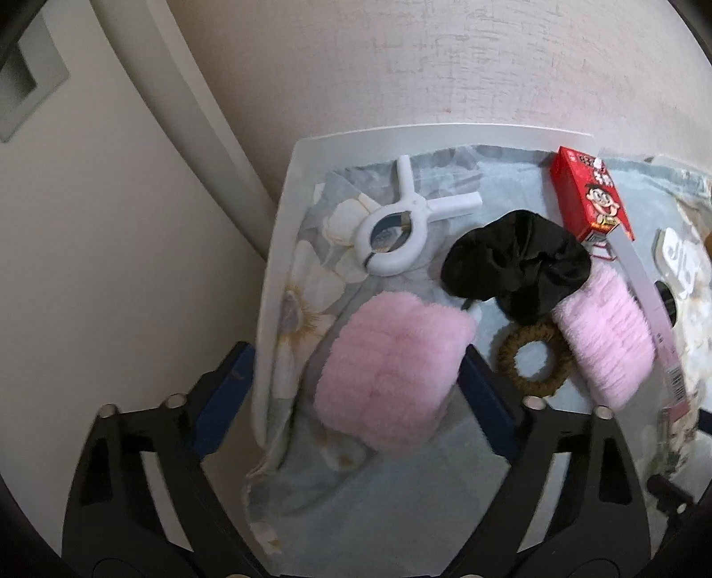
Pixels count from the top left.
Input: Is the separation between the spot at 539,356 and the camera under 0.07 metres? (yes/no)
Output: No.
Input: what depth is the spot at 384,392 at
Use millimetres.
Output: About 97 millimetres.
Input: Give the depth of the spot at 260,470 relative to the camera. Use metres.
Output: About 0.107 metres.
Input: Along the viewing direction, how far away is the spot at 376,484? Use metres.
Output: About 0.102 metres.
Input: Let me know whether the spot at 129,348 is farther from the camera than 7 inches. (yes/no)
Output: No.
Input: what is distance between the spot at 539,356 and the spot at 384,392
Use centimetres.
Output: About 9.1 centimetres.
